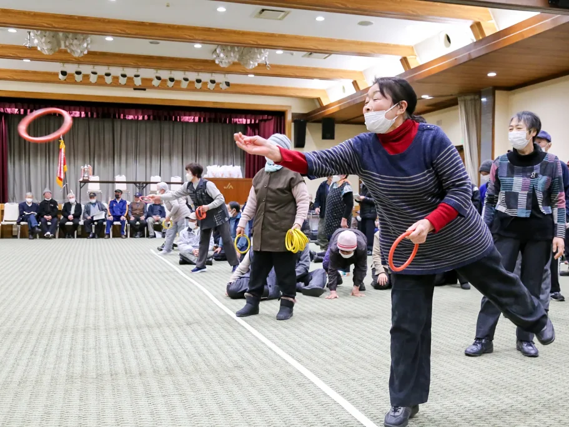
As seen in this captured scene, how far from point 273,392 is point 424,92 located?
10764 millimetres

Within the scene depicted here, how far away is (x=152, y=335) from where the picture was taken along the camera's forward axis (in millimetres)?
3722

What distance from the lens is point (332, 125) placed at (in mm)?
16684

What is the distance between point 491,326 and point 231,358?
1.51 m

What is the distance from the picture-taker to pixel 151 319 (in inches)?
168

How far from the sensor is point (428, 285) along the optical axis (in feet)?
7.07

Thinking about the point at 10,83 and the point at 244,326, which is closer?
the point at 244,326

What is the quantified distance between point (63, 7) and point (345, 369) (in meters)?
8.38

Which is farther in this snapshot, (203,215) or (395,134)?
(203,215)

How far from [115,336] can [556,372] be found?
2635 mm

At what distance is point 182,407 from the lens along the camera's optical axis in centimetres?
238

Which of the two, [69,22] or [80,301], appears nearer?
[80,301]

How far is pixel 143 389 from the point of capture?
2626mm

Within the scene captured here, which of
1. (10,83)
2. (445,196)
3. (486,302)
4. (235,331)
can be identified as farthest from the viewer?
(10,83)

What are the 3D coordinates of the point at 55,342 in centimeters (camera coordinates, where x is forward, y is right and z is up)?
(350, -145, -82)

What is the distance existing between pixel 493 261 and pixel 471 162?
1053 cm

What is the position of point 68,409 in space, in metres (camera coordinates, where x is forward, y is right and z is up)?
(2.34, -0.91, -0.83)

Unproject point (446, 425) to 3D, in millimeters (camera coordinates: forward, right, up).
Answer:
(2191, 631, -826)

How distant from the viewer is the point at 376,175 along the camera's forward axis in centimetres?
207

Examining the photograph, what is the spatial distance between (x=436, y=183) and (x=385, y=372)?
1.26 metres

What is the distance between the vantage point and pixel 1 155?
50.7 ft

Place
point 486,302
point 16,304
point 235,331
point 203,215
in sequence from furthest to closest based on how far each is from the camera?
1. point 203,215
2. point 16,304
3. point 235,331
4. point 486,302

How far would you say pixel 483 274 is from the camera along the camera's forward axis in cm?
215
